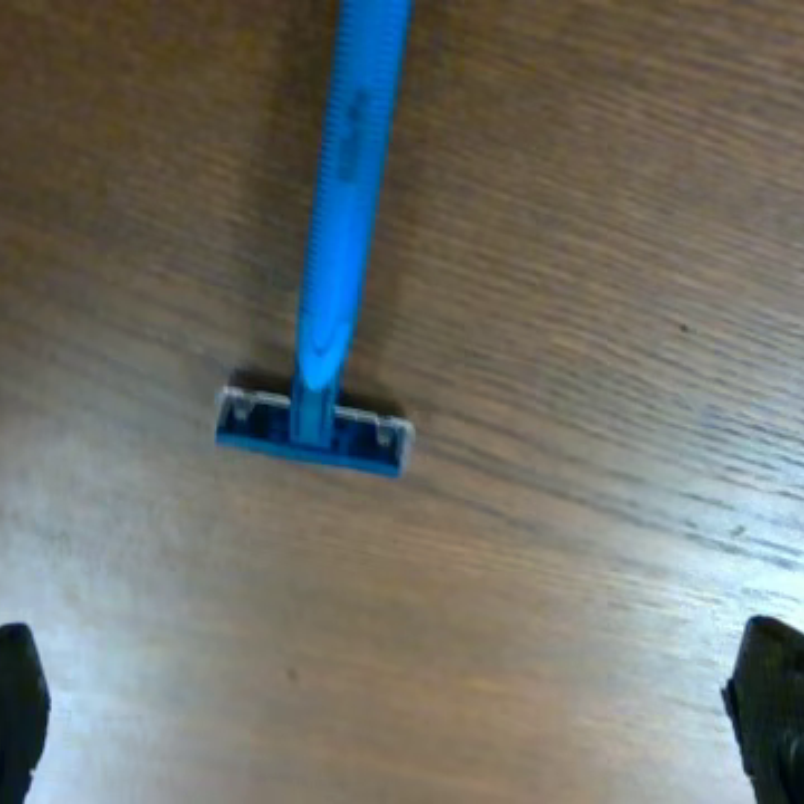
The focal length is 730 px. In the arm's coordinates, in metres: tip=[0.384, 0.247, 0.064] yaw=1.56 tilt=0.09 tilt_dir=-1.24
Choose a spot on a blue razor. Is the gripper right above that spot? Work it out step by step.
Blue razor: at (300, 427)
Spot straight below the gripper: (418, 403)
Offset right in the picture: about -0.023 m
Offset up in the picture: about 0.001 m
Picture right, in the arm's axes = (cos(yaw), sin(yaw)) = (cos(1.56), sin(1.56)) = (0.011, 1.000)
Picture up, in the arm's axes = (-sin(yaw), cos(yaw)) = (-1.000, 0.011)
Move = offset right * picture right + offset up * picture up = -0.023 * (0.011, 1.000) + 0.001 * (-1.000, 0.011) = (-0.001, -0.023) m
New position = tip + move = (0.384, 0.247) + (-0.001, -0.023) = (0.383, 0.224) m
Distance to move = sqrt((-0.001)^2 + (-0.023)^2) = 0.023 m
Lined up (within 0.02 m)? 0.023 >= 0.02, so no
